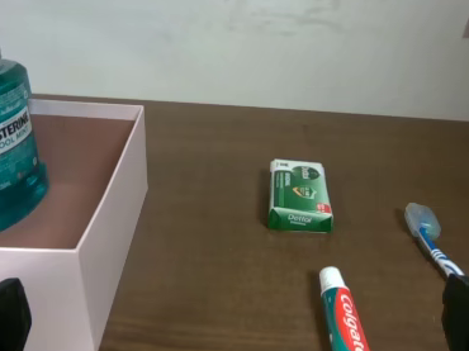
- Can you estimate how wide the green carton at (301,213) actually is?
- Something like 5.3 centimeters.
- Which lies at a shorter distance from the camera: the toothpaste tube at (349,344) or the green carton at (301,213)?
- The toothpaste tube sits closer.
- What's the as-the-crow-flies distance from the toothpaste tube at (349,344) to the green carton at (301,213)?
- I get 12.7 centimeters.
